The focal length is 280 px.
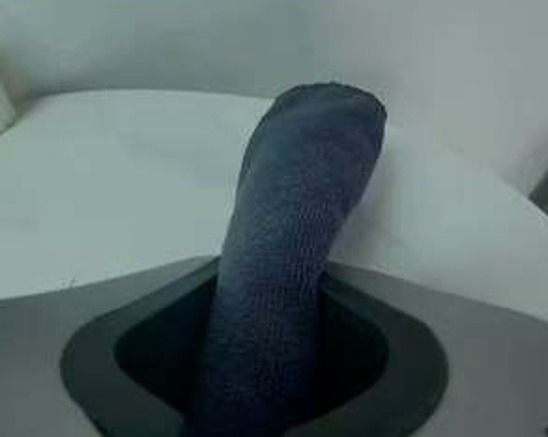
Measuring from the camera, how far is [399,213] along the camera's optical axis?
0.148 metres

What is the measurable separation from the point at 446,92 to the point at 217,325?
0.425 metres

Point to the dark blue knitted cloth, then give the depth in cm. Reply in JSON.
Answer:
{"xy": [283, 251], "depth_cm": 9.2}

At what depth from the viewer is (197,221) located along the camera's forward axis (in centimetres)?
16.4

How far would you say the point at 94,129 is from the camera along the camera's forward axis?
22.5 centimetres

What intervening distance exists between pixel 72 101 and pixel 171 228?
9.35 inches

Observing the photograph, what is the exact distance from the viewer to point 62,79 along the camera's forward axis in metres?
0.266

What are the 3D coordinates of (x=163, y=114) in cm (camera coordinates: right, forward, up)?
(-9.6, 22.0, 8.5)

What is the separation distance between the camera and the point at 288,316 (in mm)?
88

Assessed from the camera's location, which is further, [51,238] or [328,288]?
[51,238]

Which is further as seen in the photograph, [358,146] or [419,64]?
[419,64]

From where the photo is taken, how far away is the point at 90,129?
22.6 cm

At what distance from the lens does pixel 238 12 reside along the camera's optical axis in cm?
23.1

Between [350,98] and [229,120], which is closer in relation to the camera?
[350,98]

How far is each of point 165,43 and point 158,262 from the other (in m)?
0.236

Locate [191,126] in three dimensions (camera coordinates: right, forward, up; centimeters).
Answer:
(-6.5, 20.8, 7.0)

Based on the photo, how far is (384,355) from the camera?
0.064 metres

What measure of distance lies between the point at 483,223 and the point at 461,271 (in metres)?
0.031
